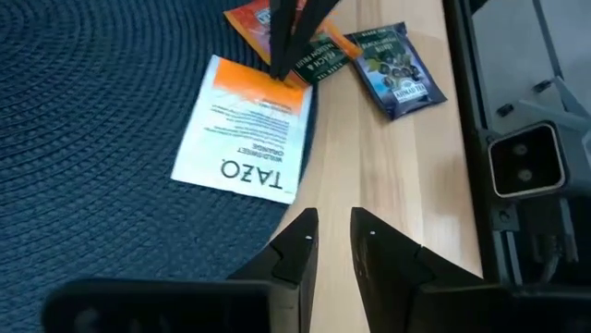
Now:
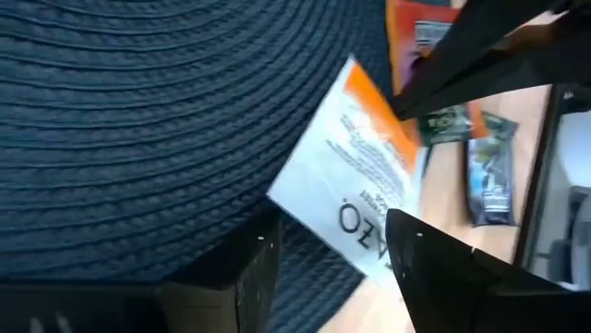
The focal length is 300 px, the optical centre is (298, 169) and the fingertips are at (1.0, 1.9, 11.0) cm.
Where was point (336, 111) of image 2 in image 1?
[207, 105]
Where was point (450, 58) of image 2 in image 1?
[279, 18]
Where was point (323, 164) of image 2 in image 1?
[204, 143]
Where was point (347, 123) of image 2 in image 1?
[218, 109]
